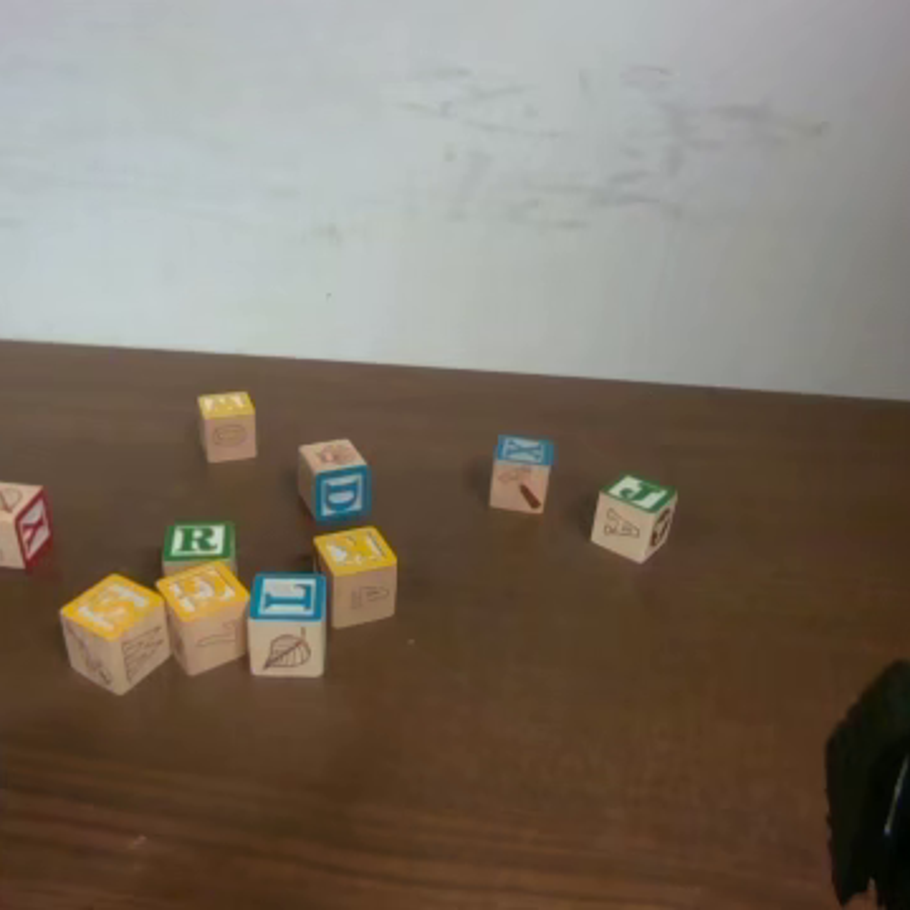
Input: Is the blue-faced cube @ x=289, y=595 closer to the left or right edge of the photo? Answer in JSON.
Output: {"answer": "left"}
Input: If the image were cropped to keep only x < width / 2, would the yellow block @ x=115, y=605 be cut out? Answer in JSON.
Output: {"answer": "no"}
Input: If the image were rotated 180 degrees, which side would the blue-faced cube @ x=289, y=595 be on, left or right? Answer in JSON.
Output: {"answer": "right"}
